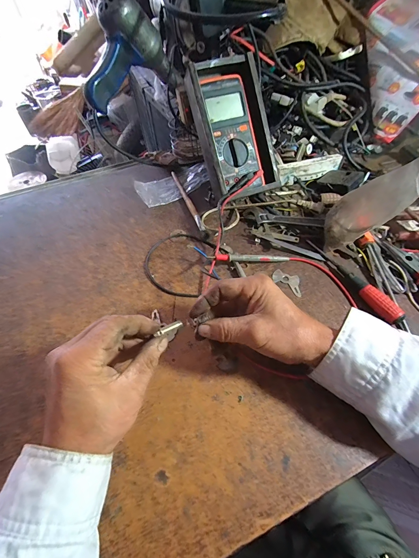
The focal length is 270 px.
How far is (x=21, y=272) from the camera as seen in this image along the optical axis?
0.40 metres

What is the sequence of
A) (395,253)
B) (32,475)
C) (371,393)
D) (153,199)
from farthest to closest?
(153,199)
(395,253)
(371,393)
(32,475)

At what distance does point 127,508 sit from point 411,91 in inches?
29.67

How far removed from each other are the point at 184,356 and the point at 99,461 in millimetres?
144

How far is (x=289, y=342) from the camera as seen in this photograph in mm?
259

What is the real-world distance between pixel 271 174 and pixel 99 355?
397mm

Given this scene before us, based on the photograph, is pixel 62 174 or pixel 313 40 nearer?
pixel 313 40

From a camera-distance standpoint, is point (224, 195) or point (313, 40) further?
point (313, 40)

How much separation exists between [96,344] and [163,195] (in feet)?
1.16

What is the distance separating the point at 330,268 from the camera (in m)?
0.41

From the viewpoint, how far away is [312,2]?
544mm

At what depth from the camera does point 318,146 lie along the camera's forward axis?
1.709ft

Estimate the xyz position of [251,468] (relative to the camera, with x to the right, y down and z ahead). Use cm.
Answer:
(4.1, 18.6, 26.8)

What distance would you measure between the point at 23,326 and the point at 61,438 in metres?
0.21

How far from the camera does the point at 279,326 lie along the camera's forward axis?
262 millimetres

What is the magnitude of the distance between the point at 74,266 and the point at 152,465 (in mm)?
290

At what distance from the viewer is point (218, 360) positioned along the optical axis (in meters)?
0.33

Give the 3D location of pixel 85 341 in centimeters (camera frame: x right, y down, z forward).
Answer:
(-9.7, 4.9, 21.4)

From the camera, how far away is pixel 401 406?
0.25 meters

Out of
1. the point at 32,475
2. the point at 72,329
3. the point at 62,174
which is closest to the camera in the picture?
the point at 32,475

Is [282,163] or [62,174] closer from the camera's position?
[282,163]

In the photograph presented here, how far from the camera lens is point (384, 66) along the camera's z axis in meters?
0.53

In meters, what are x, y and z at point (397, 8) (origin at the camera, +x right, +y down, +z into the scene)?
(0.377, -0.543, 0.548)
